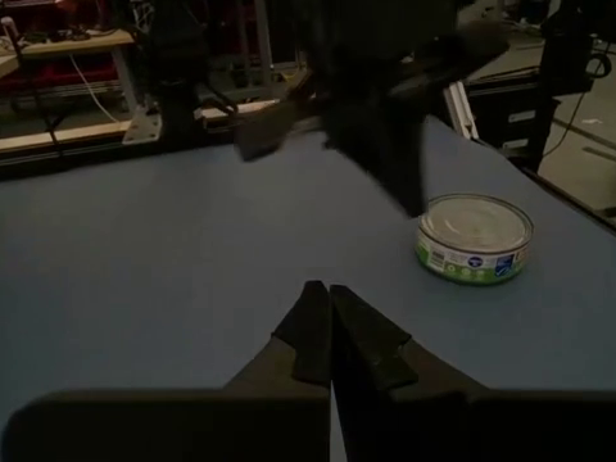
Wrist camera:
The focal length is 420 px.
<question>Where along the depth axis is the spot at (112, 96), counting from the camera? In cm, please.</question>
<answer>Maybe 328.8 cm.</answer>
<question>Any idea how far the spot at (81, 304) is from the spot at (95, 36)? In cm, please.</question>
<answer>My estimate is 259.9 cm.</answer>
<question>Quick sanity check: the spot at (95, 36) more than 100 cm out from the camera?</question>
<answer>Yes.</answer>
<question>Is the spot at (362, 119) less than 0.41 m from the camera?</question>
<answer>Yes.</answer>
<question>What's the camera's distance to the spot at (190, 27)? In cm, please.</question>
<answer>About 50.8 cm from the camera.</answer>
